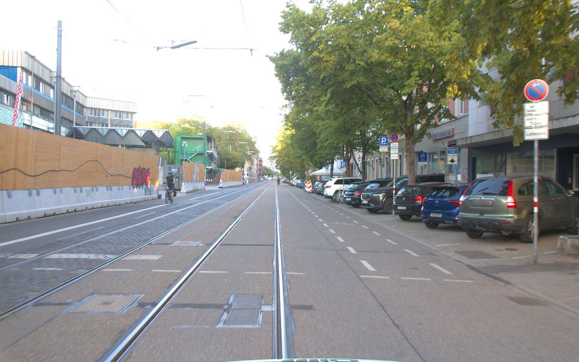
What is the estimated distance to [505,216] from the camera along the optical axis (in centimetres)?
1215

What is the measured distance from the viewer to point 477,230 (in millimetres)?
12765

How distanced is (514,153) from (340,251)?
49.8 ft

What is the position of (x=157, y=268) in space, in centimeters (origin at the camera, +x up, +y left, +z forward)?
(-146, 230, 821)

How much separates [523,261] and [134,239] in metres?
8.82

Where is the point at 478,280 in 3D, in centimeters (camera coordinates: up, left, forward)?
(-164, -309, 816)

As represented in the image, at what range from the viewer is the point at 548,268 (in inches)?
357

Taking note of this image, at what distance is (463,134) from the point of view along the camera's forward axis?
91.6ft

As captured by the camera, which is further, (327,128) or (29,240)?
(327,128)

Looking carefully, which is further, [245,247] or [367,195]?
[367,195]

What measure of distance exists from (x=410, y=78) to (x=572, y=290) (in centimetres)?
1444

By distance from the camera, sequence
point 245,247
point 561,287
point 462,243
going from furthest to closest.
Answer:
1. point 462,243
2. point 245,247
3. point 561,287

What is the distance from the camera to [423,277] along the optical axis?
8.22m

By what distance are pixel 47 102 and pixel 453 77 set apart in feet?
226

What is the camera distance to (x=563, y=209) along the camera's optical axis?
13.3 meters

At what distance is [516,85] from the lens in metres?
12.3

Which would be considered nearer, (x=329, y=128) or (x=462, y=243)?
(x=462, y=243)

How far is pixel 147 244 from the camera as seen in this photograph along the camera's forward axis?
36.8 ft

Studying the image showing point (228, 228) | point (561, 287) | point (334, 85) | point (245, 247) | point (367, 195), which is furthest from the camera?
point (367, 195)

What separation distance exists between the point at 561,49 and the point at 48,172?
17342 millimetres

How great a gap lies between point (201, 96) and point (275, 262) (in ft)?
107

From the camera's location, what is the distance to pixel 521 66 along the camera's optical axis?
11.0 metres

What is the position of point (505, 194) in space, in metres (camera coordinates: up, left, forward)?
(-0.39, -5.34, 12.31)
